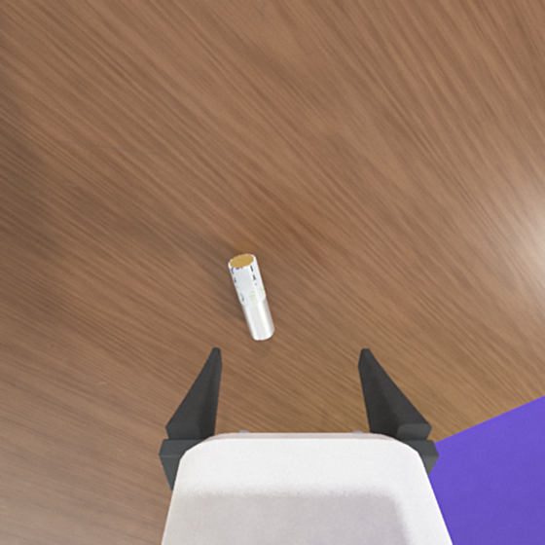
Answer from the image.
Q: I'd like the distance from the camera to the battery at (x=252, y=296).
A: 17.4 cm
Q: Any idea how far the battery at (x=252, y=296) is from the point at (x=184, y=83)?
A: 10.1 cm
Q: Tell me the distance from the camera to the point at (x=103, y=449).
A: 28.8 cm
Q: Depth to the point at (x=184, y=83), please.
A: 13.3 cm
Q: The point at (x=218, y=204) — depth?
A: 16.1 cm
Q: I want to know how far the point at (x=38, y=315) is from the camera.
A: 20.4 cm
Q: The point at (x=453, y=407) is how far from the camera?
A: 24.4 cm
